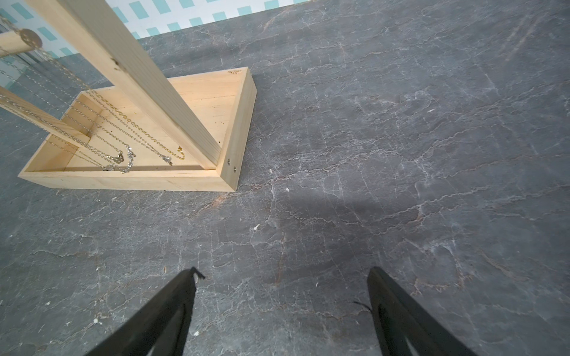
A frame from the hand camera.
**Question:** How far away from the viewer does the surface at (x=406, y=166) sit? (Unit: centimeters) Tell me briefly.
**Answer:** The surface at (x=406, y=166) sits 19.6 centimeters from the camera.

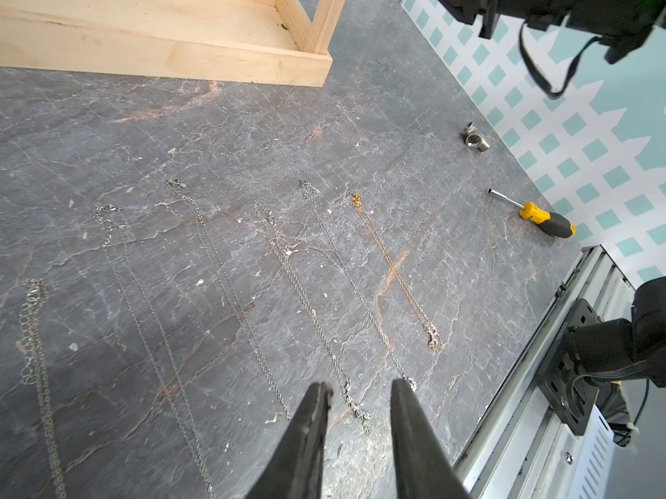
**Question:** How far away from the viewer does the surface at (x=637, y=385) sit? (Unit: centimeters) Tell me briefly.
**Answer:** The surface at (x=637, y=385) sits 37.6 centimeters from the camera.

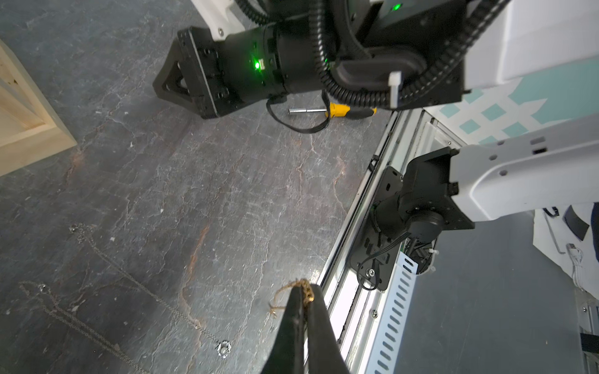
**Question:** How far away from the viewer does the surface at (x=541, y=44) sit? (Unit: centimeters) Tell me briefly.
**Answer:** The surface at (x=541, y=44) sits 10.5 centimeters from the camera.

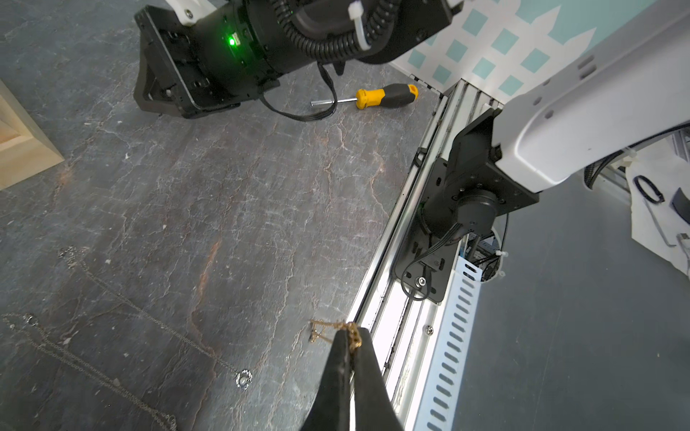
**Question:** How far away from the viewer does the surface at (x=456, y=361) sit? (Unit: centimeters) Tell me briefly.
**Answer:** The surface at (x=456, y=361) sits 27.5 centimeters from the camera.

